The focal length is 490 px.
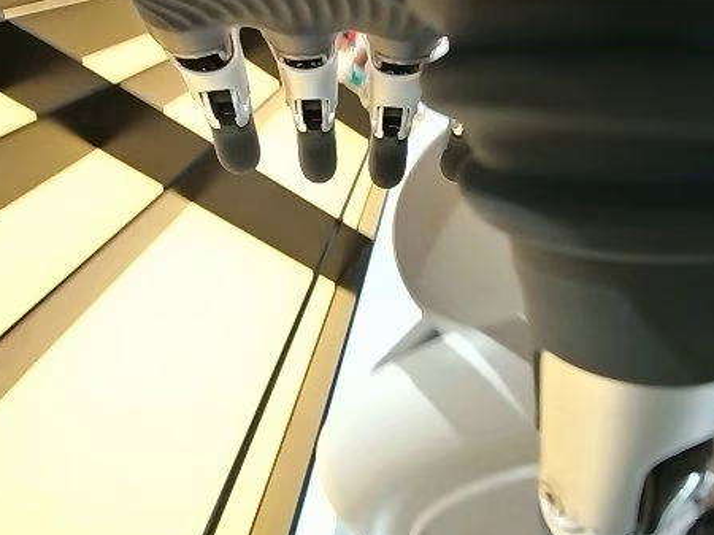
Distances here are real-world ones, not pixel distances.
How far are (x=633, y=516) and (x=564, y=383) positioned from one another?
26mm

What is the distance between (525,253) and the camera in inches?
2.67

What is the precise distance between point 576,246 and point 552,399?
0.099 feet

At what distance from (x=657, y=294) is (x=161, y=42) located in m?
0.106

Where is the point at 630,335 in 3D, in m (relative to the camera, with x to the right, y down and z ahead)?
(0.036, 0.009, 0.065)

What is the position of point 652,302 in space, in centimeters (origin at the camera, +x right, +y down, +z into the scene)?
(3.7, 0.4, 6.2)

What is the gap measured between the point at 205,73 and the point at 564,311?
0.112m

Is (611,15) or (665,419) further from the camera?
(665,419)

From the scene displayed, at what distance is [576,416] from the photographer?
7.5cm

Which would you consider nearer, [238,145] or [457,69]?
[457,69]

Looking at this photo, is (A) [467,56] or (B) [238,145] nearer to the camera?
(A) [467,56]

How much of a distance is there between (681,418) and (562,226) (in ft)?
0.113

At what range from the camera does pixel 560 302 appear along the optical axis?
68 millimetres

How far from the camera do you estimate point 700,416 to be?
69 millimetres

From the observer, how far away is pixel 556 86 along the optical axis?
0.053 m

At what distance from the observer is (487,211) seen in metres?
0.065

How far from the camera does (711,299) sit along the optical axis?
2.37 inches

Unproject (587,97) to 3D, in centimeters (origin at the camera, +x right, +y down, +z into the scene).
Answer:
(2.4, -1.8, 5.2)

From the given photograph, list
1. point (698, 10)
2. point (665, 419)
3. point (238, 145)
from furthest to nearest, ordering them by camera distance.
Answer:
point (238, 145) → point (665, 419) → point (698, 10)

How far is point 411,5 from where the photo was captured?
0.207 feet

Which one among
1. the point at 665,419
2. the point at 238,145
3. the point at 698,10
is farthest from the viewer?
the point at 238,145

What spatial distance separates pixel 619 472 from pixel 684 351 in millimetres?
24

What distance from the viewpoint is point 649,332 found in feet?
0.209
